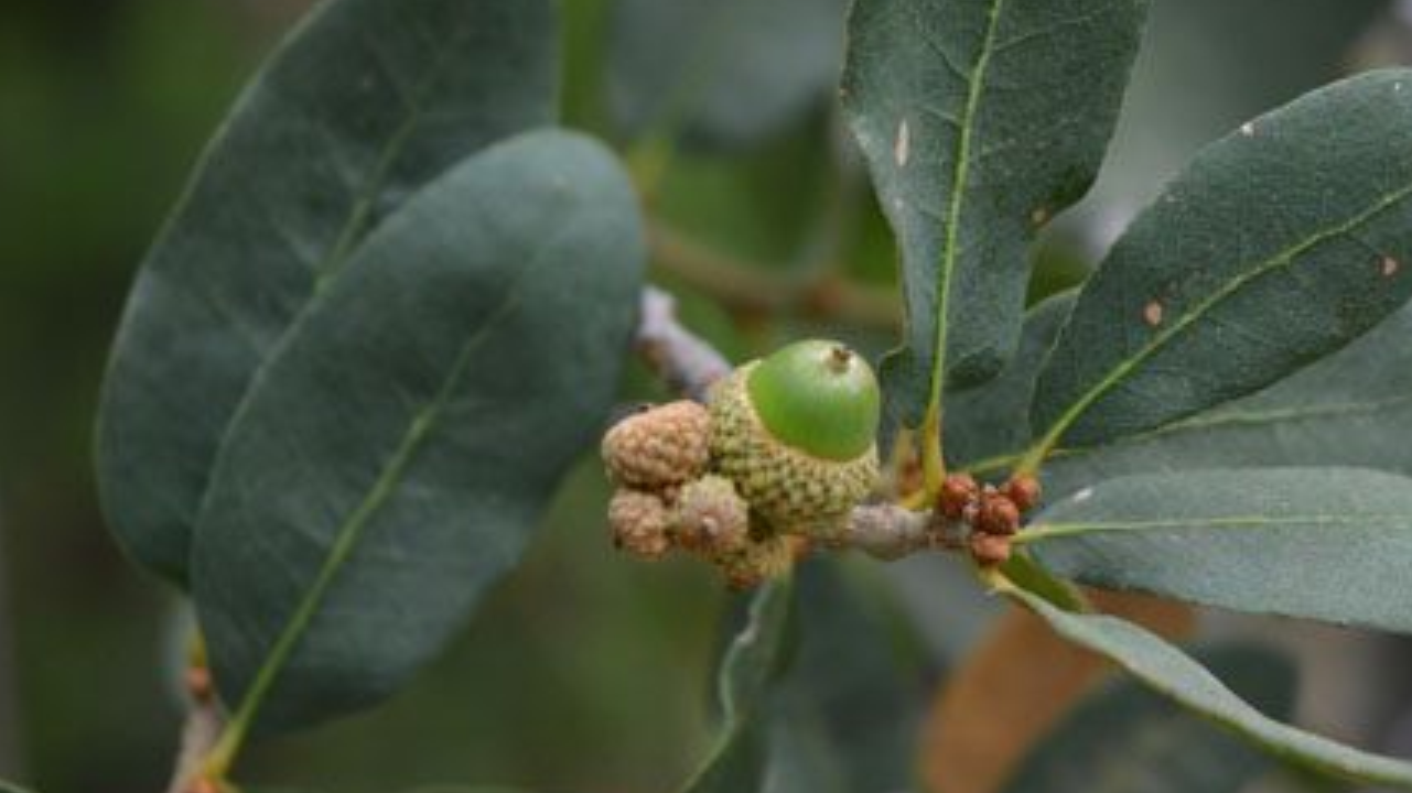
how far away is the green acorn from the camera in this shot 257 millimetres
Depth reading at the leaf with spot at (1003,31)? 268 millimetres
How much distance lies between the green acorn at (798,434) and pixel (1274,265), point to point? 39 millimetres
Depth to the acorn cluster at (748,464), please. 258 millimetres
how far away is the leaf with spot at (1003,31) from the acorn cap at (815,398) 32 millimetres
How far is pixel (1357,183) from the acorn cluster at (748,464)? 50 millimetres
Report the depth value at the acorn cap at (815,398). 256 millimetres
